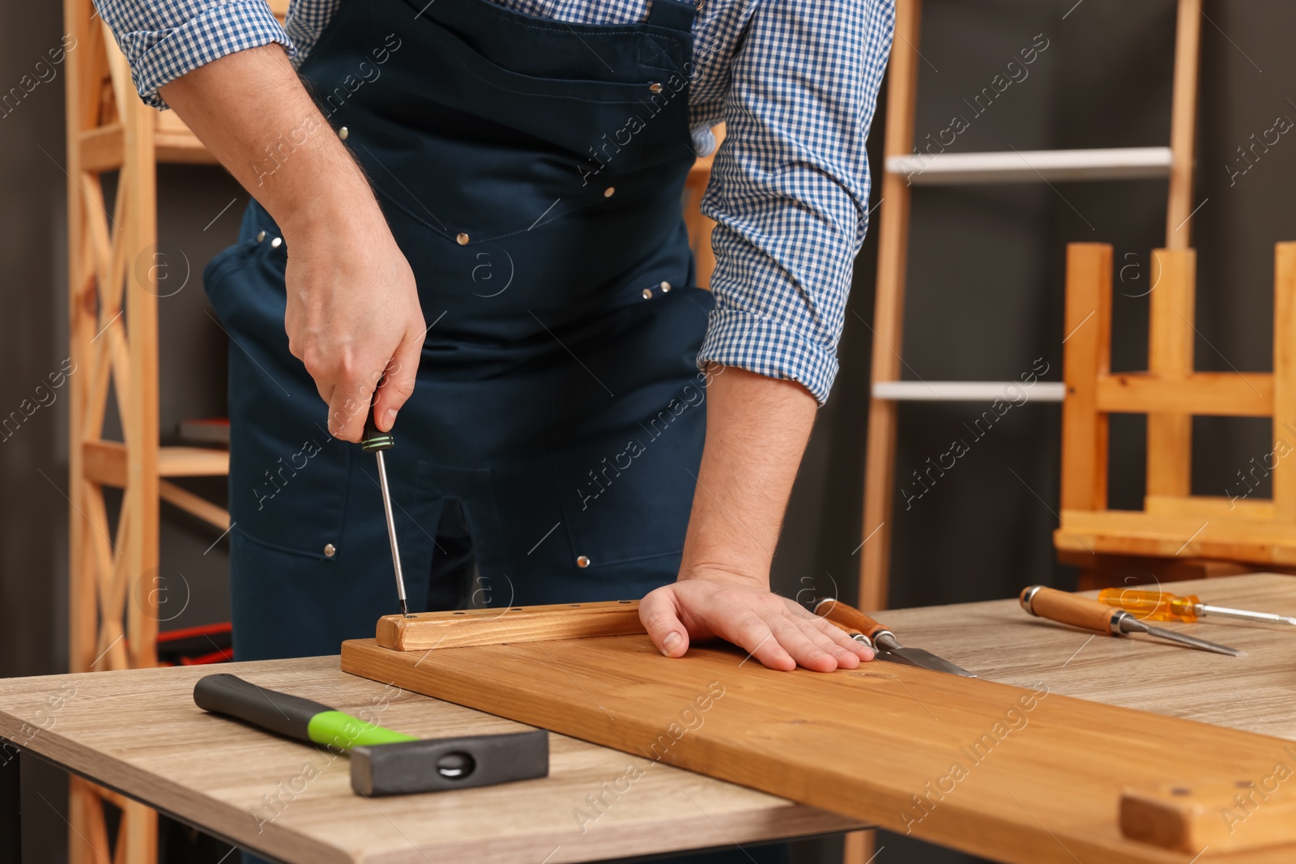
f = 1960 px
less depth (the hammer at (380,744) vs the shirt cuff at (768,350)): The hammer
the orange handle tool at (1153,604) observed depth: 147.4 centimeters
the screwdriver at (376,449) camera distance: 128.9 centimeters
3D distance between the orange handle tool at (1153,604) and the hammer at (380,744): 71.1 centimeters
